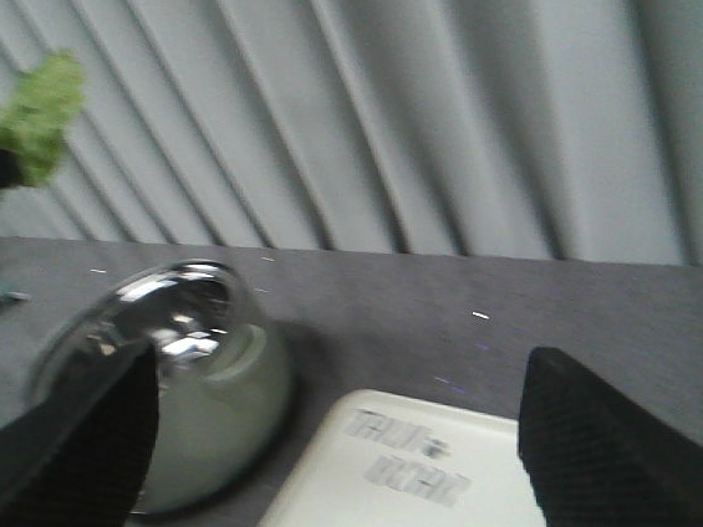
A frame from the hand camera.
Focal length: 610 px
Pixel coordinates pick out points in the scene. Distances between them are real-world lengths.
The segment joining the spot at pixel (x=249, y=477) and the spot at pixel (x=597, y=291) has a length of 39.8 cm.
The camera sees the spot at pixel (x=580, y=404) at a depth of 9.8 cm.
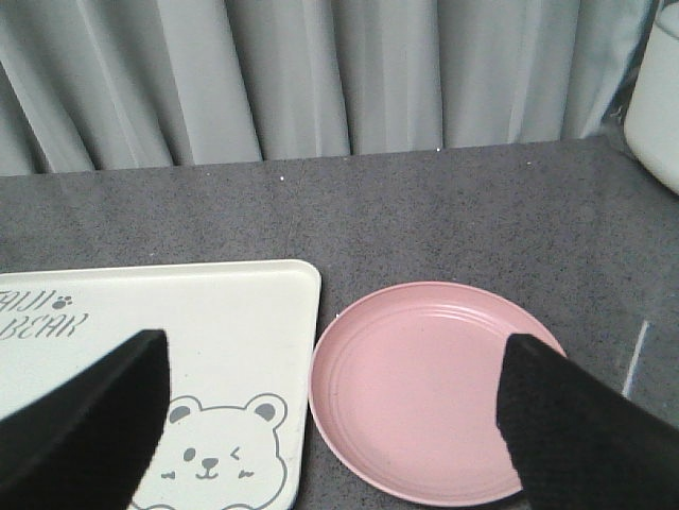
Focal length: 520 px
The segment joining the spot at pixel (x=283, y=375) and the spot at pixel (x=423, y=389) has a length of 11.7 cm.
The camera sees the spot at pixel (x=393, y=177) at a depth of 69.0 cm.
